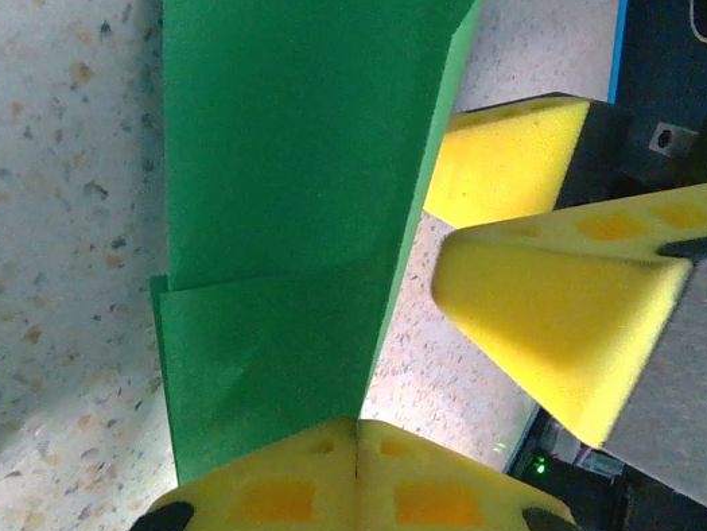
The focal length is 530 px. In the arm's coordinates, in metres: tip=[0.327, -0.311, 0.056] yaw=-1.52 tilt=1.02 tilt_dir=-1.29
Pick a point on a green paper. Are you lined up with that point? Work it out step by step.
Green paper: pixel (314, 49)
Where the gripper would land if it went straight down: (266, 413)
Error right in the image ≈ 0.019 m
Error up in the image ≈ 0.069 m
Image right, in the arm's axes = (cos(yaw), sin(yaw)) = (cos(-1.52), sin(-1.52)) = (0.051, -0.999)
Image up, in the arm's axes = (-sin(yaw), cos(yaw)) = (0.999, 0.051)
Move = error right × image right + error up × image up = 0.019 × (0.051, -0.999) + 0.069 × (0.999, 0.051) = (0.070, -0.015) m
Target = tip + move = (0.327, -0.311) + (0.070, -0.015) = (0.397, -0.326) m
Distance to move = √(0.070² + (-0.015)²) = 0.072 m
Lined up (within 0.02 m)? 0.072 ≥ 0.02, so no
